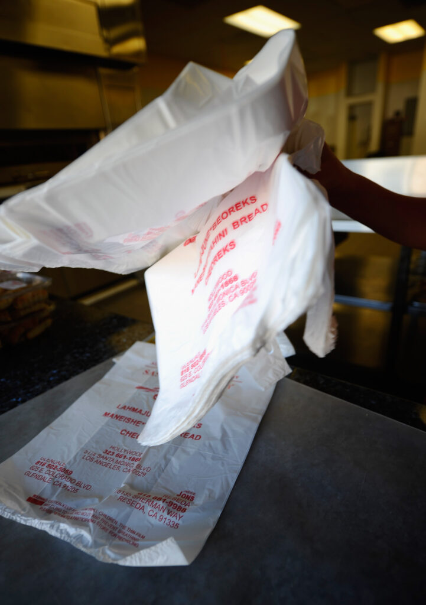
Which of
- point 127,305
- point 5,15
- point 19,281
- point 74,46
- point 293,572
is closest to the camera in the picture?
point 293,572

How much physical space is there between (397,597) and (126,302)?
122 inches

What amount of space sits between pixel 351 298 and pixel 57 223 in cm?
180

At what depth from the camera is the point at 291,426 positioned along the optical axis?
0.54 meters

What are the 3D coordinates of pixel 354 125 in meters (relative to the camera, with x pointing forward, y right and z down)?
(8.17, 3.51, -4.39)

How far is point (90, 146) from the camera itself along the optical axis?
2736 mm

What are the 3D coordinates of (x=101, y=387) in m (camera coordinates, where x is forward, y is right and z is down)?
(0.64, -0.22, 0.17)

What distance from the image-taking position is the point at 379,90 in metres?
7.02

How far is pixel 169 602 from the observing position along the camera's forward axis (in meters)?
0.33

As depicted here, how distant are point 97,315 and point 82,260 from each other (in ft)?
2.06

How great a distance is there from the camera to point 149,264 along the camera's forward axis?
515 millimetres

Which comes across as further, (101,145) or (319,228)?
(101,145)

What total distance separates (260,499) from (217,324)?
0.26 meters

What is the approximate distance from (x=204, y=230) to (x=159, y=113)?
0.20 m

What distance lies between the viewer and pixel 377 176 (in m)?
1.95

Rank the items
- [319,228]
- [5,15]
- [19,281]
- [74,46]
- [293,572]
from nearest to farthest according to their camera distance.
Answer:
[319,228]
[293,572]
[19,281]
[5,15]
[74,46]

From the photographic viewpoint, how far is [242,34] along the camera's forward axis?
446 centimetres

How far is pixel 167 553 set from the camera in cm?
35

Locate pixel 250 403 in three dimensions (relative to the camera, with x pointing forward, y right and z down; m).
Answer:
(0.58, 0.07, 0.18)

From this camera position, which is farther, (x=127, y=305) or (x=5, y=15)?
(x=127, y=305)

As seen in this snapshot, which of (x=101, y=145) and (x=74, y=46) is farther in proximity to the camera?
(x=74, y=46)

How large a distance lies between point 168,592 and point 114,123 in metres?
3.13

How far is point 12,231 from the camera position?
32 centimetres
